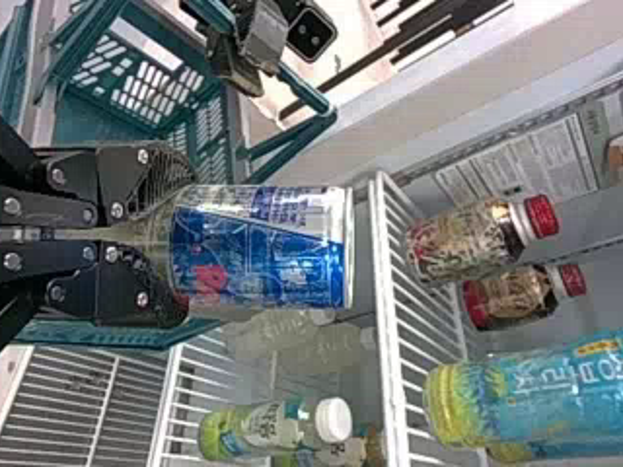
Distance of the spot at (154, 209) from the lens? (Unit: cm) Its depth is about 15.5 centimeters.
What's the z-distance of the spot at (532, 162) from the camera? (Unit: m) About 0.424 meters.
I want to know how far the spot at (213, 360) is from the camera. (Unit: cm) Its depth is about 54.0 centimeters.
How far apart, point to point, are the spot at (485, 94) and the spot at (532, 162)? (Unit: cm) ~10.9 centimeters
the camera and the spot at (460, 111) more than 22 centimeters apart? yep
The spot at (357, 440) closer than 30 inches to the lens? yep
